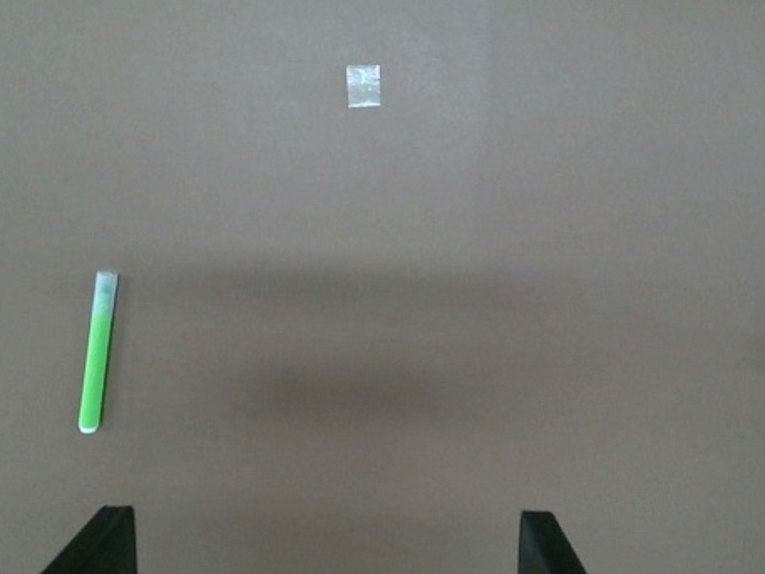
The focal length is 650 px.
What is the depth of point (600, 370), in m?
0.526
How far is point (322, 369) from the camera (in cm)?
52.6
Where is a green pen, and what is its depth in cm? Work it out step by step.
Location: (106, 283)
Edges: (88, 433), (107, 272)
Span in pixels = sqrt((107 - 88)^2 + (433 - 272)^2) = 162 px
Real span ≈ 13.6 cm
Depth = focal length * real span / span in pixels = 650 * 13.6 / 162 = 54.6 cm
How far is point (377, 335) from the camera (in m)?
0.521
